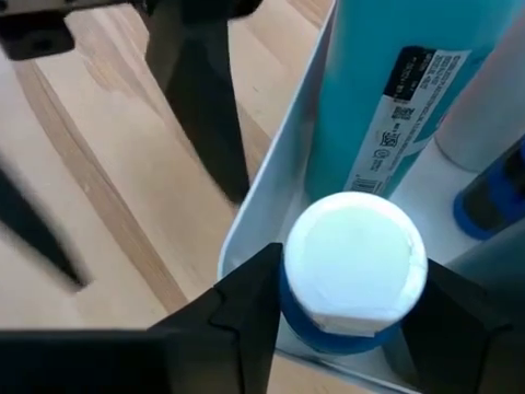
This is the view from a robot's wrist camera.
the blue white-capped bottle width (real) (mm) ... 27
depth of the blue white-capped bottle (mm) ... 66
